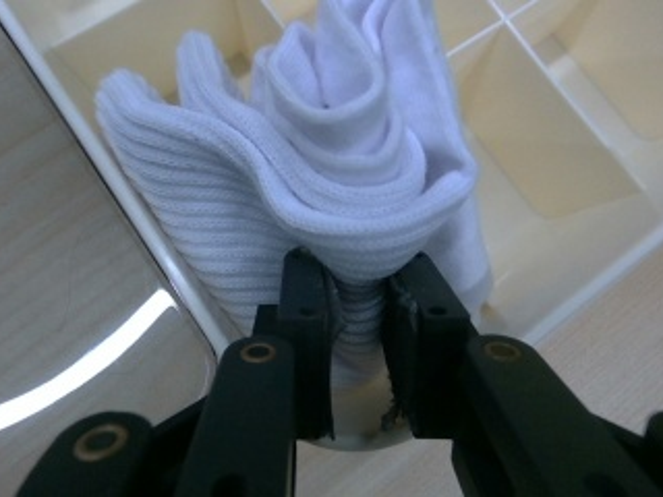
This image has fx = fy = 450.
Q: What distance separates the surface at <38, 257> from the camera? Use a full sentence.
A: Relative to the camera, the surface at <38, 257> sits at a depth of 0.159 metres.
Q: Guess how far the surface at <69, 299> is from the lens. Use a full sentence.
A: Measured from the camera, the surface at <69, 299> is 0.158 metres away.
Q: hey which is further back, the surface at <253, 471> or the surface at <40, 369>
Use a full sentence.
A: Comparing the surface at <253, 471> with the surface at <40, 369>, the object at greater depth is the surface at <40, 369>.
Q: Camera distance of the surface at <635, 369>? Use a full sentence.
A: Measured from the camera, the surface at <635, 369> is 0.174 metres away.
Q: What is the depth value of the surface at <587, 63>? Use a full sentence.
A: The surface at <587, 63> has a depth from the camera of 0.184 metres.
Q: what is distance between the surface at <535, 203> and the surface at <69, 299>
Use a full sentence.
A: distance from the surface at <535, 203> to the surface at <69, 299> is roughly 0.176 metres
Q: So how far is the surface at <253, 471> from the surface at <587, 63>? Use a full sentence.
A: The 3D distance between the surface at <253, 471> and the surface at <587, 63> comes to 0.203 metres.
